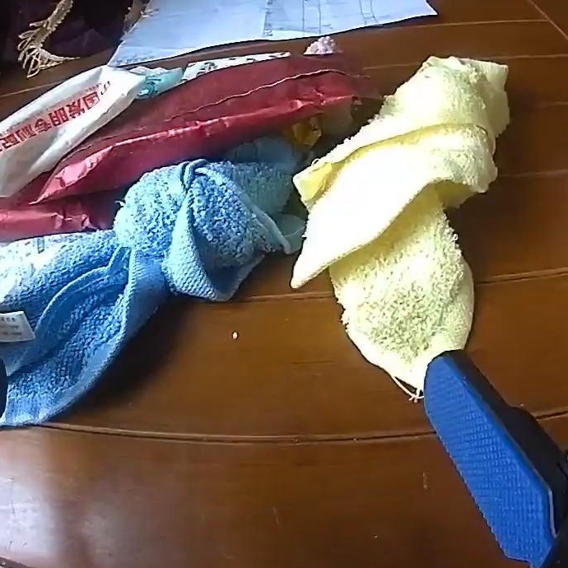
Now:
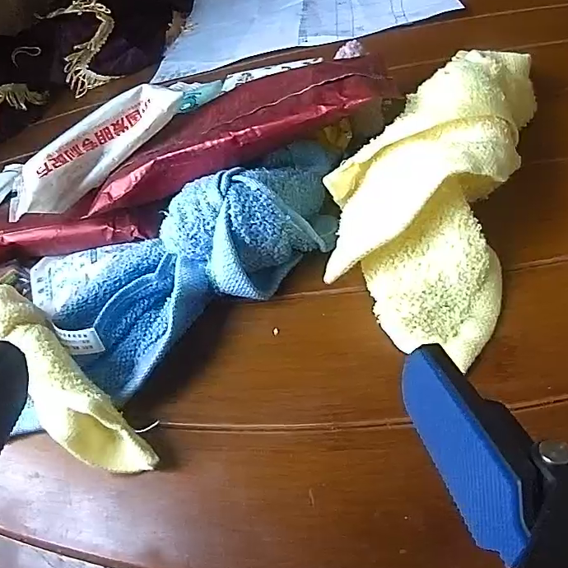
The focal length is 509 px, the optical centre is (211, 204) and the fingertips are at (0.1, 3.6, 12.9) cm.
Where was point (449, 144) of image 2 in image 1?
[429, 150]
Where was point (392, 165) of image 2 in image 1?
[367, 167]
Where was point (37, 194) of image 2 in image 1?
out of view
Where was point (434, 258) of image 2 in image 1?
[407, 267]
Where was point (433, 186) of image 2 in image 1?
[412, 192]
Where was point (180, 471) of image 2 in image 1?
[134, 482]
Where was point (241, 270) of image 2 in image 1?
[201, 269]
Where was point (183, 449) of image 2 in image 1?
[137, 458]
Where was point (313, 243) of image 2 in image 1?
[277, 244]
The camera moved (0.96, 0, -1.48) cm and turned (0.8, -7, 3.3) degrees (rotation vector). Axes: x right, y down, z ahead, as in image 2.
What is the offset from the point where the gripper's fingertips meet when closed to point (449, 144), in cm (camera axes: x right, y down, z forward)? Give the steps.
In image 1: (429, 150)
Lens distortion: too large to triangulate
Depth by eye ≈ 19.0 cm
Right of the camera ≈ 9.7 cm
Down from the camera ≈ -2.5 cm
From the fingertips = (right, down, depth) - fingertips = (9.7, -2.5, 19.0) - (0.1, 3.6, 12.9) = (9.6, -6.1, 6.1) cm
Is that point where the fingertips would close? no
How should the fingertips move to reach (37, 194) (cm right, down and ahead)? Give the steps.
In image 1: out of view, so can't triangulate
Depth by eye ≈ 27.0 cm
Right of the camera ≈ -9.6 cm
Down from the camera ≈ -0.6 cm
From the fingertips = (right, down, depth) - fingertips = (-9.6, -0.6, 27.0) - (0.1, 3.6, 12.9) = (-9.7, -4.2, 14.1) cm
Is that point where the fingertips would close? no
